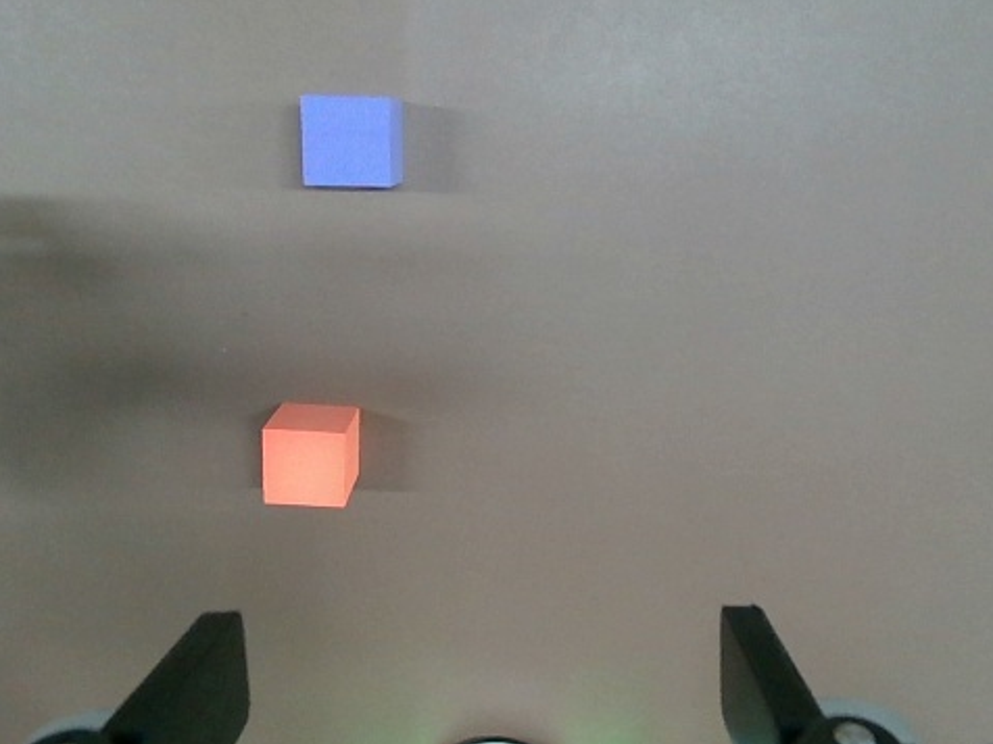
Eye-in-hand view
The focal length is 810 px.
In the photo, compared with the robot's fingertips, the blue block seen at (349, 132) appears higher.
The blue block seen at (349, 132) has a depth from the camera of 545 millimeters.
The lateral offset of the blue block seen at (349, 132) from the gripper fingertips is 112 millimeters to the left.
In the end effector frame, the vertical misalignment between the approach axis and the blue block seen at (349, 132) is 147 millimeters up.
